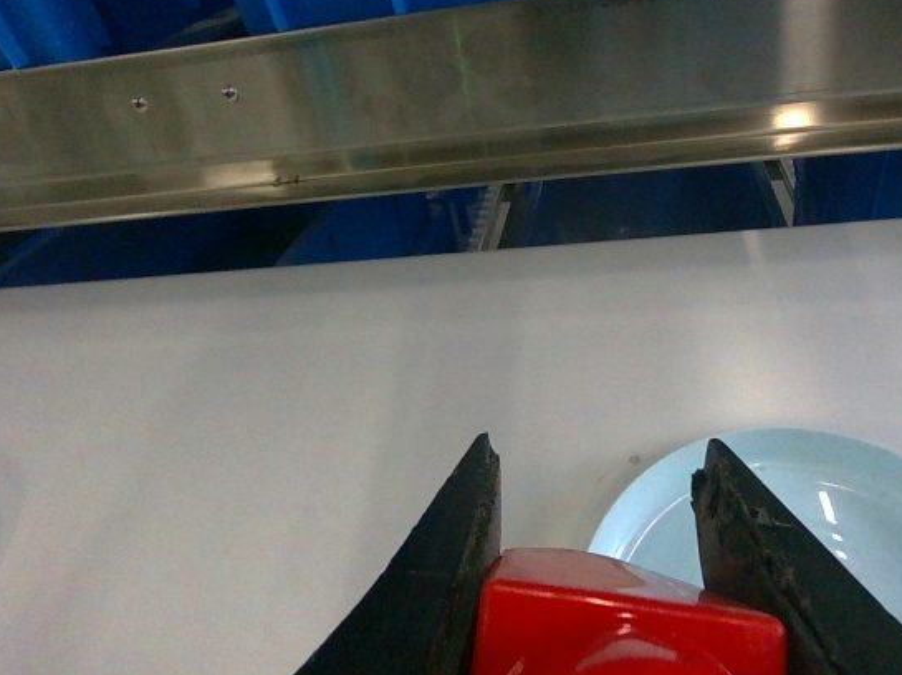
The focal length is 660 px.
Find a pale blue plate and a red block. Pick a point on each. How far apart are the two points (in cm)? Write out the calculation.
Pale blue plate: pixel (889, 543), depth ≈ 28.2 cm
Red block: pixel (633, 631), depth ≈ 6.8 cm
Gap across the image ≈ 15.7 cm
Depth gap = 28.2 - 6.8 = 21.4 cm
Total distance = √(gap across the image² + depth gap²) = √(15.7² + 21.4²) = 26.5 cm
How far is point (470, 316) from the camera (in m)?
0.433
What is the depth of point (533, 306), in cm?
43.0
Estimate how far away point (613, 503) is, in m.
0.322
